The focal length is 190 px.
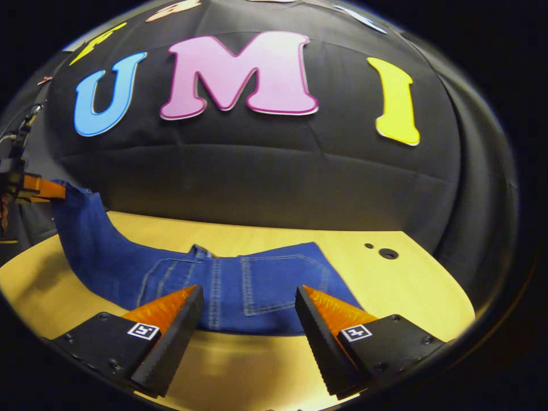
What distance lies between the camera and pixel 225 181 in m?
0.458

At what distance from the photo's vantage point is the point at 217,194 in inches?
18.92

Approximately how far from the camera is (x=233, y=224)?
0.538m

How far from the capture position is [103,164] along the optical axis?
15.97 inches

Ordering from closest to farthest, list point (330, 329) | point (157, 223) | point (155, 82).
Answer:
point (330, 329) → point (155, 82) → point (157, 223)

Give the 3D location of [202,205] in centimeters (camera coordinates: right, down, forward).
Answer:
(-20.5, -0.2, 50.1)

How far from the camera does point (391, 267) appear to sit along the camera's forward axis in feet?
1.074

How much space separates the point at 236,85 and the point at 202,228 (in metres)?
0.453

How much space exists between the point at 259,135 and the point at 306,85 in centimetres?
18.2

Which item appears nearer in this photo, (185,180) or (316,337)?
(316,337)

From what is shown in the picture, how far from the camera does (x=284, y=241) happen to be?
0.466 meters

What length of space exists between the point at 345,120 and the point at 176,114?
1.342ft

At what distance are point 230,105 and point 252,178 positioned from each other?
21.4cm

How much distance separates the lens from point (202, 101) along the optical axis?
34.3cm

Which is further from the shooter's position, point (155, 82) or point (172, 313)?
point (155, 82)

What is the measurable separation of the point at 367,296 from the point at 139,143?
0.673 metres

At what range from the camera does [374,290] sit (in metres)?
0.262

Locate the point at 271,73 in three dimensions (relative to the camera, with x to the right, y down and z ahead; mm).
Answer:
(11, -345, 317)

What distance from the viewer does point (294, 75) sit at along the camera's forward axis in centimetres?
32.0

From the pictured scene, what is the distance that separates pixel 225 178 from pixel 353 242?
15.22 inches

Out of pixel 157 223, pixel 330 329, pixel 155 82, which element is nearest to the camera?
pixel 330 329

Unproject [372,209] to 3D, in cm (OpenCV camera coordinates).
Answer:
(29.0, 1.2, 48.1)
